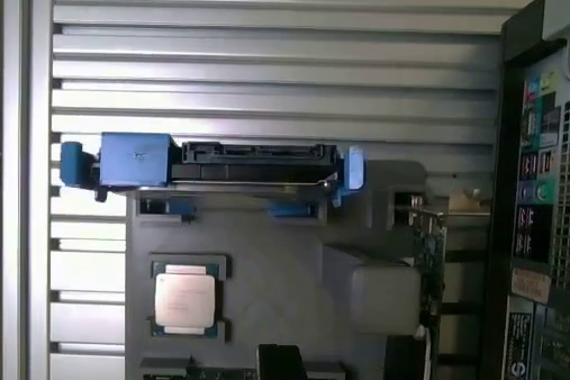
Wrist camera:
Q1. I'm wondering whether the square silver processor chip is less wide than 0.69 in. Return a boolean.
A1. false

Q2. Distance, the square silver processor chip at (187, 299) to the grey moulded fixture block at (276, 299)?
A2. about 2.5 in

